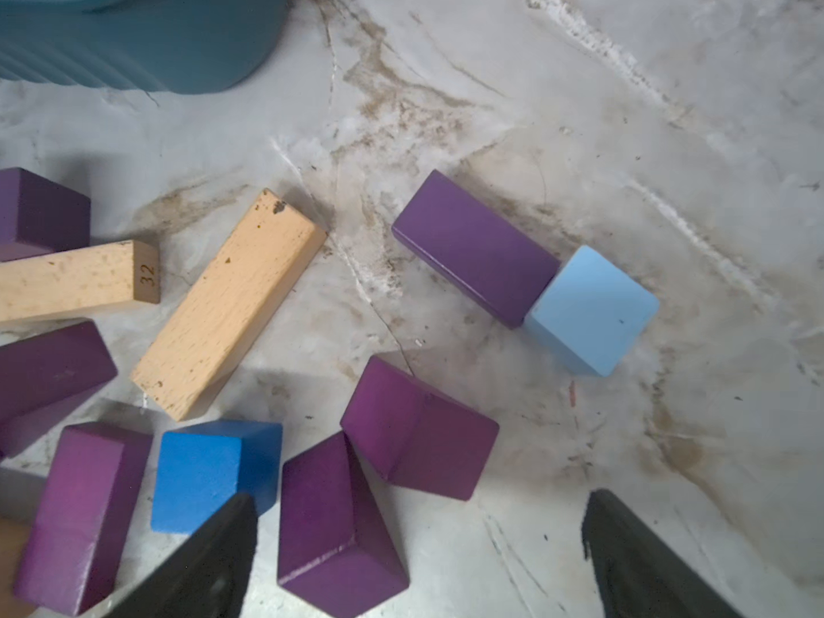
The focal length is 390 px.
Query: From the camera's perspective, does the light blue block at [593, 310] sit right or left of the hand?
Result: right
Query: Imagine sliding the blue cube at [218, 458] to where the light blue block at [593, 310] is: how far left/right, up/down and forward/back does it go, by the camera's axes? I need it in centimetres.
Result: right 12.4 cm / up 4.7 cm / back 0.6 cm
